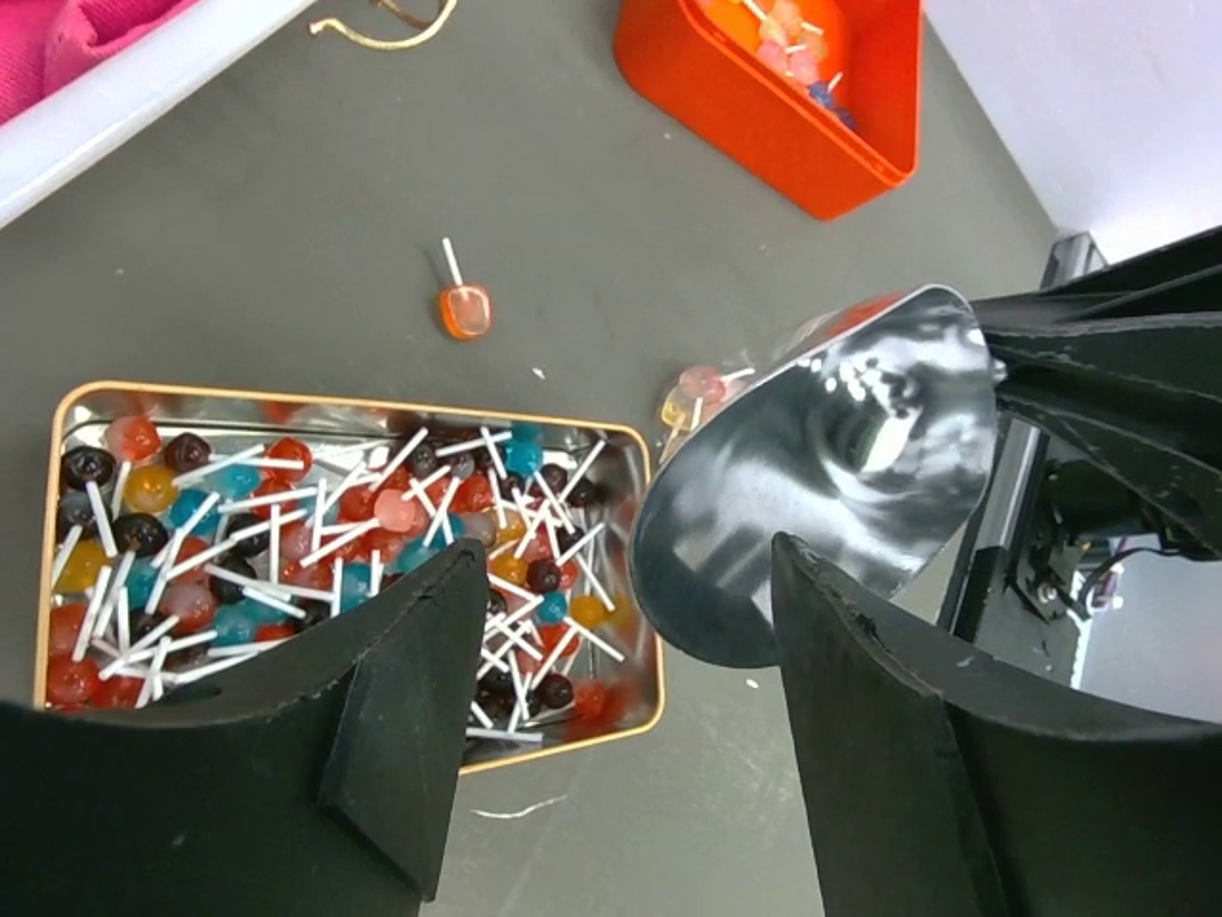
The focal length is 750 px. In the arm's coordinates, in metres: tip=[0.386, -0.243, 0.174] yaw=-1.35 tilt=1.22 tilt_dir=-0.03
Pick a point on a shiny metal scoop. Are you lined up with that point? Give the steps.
Shiny metal scoop: pixel (820, 478)
Where the gripper would land if it went straight down: (391, 606)
Offset right in the picture ≈ 0.046 m
Offset up in the picture ≈ 0.021 m
Picture right, in the arm's axes = (cos(yaw), sin(yaw)) = (cos(-1.35), sin(-1.35)) = (0.219, -0.976)
Picture up, in the arm's axes = (-sin(yaw), cos(yaw)) = (0.976, 0.219)
Move = offset right × picture right + offset up × picture up = 0.046 × (0.219, -0.976) + 0.021 × (0.976, 0.219) = (0.031, -0.040) m
Target = tip + move = (0.386, -0.243) + (0.031, -0.040) = (0.417, -0.283) m
Length of the move = √(0.031² + (-0.040)²) = 0.051 m
Lined up (within 0.02 m)? 0.051 ≥ 0.02, so no
